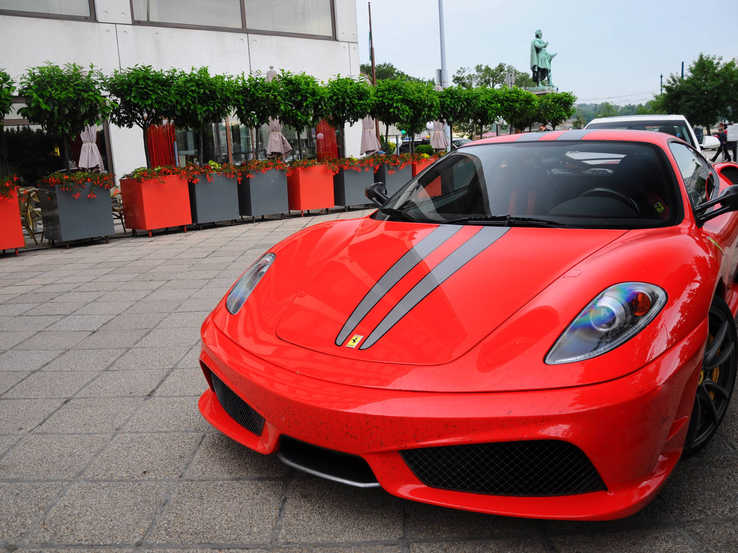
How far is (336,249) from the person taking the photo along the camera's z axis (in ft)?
9.12

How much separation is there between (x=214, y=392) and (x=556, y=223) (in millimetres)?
1639

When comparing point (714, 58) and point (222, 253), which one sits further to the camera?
point (714, 58)

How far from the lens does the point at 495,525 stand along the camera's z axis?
6.63ft

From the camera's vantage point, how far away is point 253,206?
11887 millimetres

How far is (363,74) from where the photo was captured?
50.5ft

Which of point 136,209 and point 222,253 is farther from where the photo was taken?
point 136,209

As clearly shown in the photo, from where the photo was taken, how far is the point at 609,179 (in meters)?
2.84

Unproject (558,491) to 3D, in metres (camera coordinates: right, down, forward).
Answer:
(0.57, 0.65, 1.83)

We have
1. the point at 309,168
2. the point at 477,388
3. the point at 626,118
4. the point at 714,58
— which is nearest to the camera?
the point at 477,388

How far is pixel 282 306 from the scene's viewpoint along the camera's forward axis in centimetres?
244

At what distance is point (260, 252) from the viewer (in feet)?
26.9

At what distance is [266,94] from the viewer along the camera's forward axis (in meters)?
11.7

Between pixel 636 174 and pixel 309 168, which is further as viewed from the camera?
pixel 309 168

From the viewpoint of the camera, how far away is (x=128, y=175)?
10619mm

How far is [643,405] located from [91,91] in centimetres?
993

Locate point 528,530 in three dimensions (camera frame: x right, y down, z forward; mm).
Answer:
(523, 833, 1987)

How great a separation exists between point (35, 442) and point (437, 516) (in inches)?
74.6

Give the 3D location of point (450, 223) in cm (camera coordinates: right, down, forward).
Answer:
(38, -24, 280)

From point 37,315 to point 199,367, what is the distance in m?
2.37

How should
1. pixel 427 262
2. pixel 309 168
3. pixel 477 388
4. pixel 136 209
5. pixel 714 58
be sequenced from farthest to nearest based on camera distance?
pixel 714 58
pixel 309 168
pixel 136 209
pixel 427 262
pixel 477 388

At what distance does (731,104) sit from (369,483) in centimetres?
4608

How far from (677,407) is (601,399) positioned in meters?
0.34
